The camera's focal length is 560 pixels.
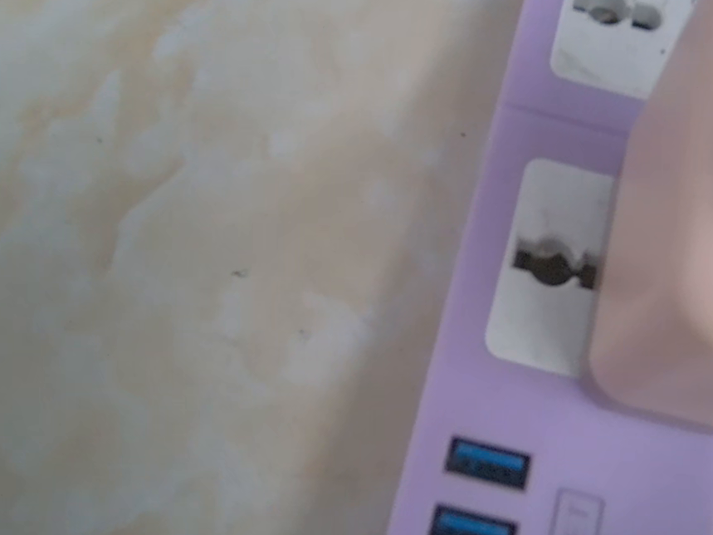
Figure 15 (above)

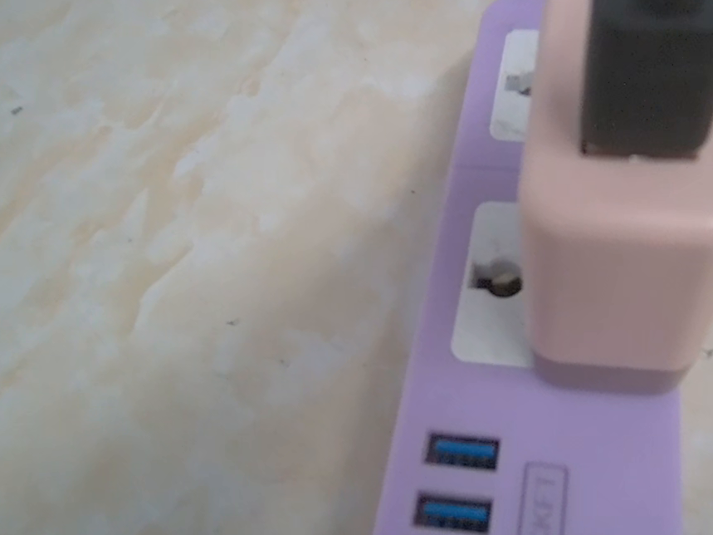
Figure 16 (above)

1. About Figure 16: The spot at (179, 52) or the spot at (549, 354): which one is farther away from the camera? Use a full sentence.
Between the spot at (179, 52) and the spot at (549, 354), the one lying at greater depth is the spot at (179, 52).
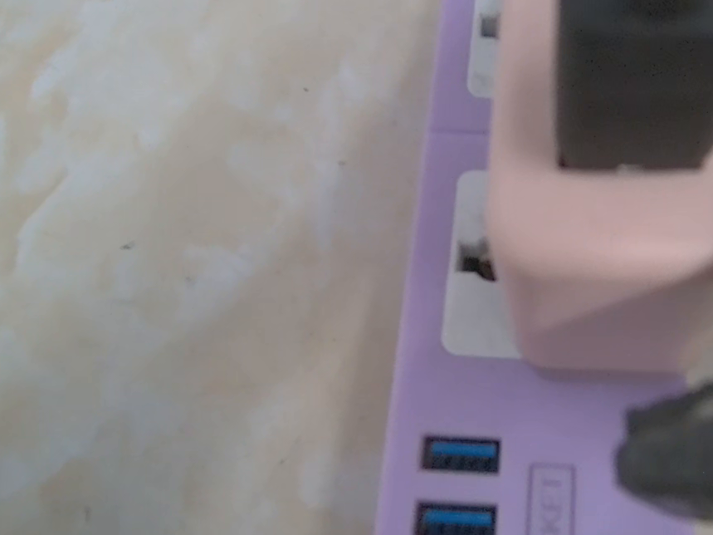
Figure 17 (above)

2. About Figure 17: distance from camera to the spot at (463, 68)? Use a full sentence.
The spot at (463, 68) appears at a camera distance of 0.102 m.
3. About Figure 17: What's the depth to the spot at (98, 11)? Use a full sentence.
The camera is separated from the spot at (98, 11) by 0.167 m.
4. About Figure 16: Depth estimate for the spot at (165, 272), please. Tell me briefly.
The camera depth at the spot at (165, 272) is 0.156 m.
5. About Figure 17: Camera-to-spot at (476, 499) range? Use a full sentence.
The camera sees the spot at (476, 499) at a depth of 0.075 m.
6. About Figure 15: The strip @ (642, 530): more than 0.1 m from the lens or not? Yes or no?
No
